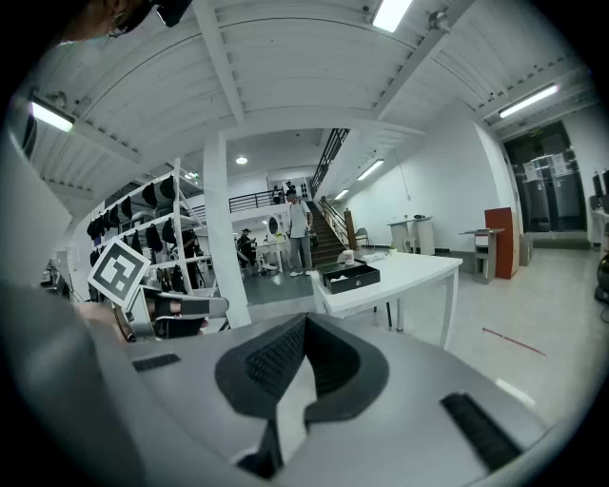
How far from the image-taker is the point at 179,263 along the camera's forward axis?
1024mm

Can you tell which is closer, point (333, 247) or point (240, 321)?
point (240, 321)

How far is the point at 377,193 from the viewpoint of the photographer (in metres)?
3.960

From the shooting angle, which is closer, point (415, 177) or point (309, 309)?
point (309, 309)

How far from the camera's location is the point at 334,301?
1.701 feet

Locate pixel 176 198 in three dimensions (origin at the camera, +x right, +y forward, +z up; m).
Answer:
(-1.200, 1.009, 0.415)

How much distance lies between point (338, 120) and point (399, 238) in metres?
2.794

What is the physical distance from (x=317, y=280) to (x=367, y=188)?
4.455 m

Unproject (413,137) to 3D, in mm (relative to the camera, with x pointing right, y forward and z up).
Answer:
(2299, 2271, 2316)

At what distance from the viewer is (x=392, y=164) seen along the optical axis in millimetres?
3117

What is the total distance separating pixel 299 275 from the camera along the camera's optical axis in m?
3.033

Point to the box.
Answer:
(349, 277)

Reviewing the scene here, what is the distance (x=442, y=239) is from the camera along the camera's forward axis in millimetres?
2224

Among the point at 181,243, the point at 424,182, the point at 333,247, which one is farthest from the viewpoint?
the point at 333,247

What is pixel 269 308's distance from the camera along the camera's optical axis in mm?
1783

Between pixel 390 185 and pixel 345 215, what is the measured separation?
148.1 cm

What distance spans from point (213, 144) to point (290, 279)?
2610 mm

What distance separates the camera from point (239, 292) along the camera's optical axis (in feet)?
5.425
